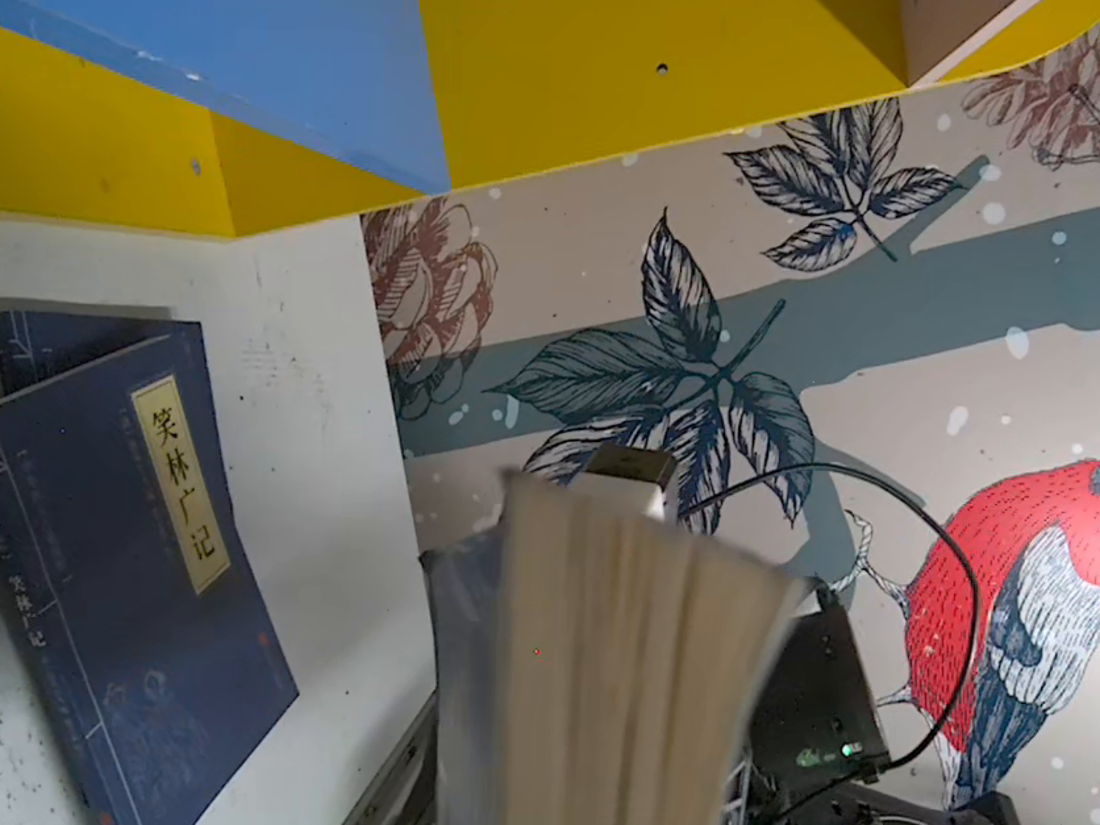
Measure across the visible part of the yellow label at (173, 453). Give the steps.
True span ≈ 8.9 cm
Endpoints: (151, 385), (214, 577)
Span in the image = √((214 − 151)² + (577 − 385)²) = 202 px
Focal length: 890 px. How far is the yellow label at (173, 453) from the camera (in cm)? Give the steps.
Distance from the camera = focal length × true span ÷ span in the image = 890 × 8.9 ÷ 202 = 39.2 cm
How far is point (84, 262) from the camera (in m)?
0.403
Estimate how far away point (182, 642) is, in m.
0.393
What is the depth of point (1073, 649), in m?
0.778
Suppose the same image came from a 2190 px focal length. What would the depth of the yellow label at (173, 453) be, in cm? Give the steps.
Distance from the camera = focal length × true span ÷ span in the image = 2190 × 8.9 ÷ 202 = 96.5 cm
